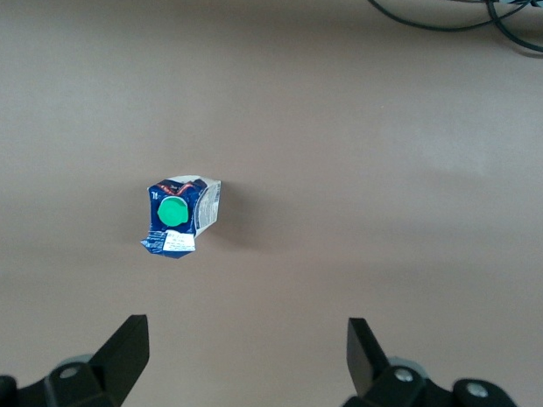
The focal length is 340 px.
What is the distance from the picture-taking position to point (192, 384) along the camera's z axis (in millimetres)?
620

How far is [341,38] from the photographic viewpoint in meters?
0.549

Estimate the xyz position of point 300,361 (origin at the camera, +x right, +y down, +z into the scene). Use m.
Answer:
(0.054, 0.290, 0.621)

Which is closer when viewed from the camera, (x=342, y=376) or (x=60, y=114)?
(x=60, y=114)

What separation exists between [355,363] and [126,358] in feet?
0.289

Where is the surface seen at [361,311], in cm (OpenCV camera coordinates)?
(16.3, 19.5, 61.2)

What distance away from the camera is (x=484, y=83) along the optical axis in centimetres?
56.6

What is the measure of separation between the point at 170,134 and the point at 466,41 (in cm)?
51.6

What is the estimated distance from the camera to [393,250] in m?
0.599

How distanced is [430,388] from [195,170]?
0.511 m

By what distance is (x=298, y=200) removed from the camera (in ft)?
1.909

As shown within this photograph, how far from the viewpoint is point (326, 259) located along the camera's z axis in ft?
1.958

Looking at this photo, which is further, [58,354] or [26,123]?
[58,354]

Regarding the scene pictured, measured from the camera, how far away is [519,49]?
0.560 metres

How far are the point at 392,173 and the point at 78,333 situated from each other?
0.621m

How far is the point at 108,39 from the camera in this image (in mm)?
538

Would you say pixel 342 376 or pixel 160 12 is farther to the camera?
pixel 342 376

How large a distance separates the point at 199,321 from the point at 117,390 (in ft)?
1.673

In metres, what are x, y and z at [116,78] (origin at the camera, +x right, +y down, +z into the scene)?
(-0.252, -0.203, 0.546)

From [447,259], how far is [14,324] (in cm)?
77.6

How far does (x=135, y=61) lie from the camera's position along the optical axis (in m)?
0.543
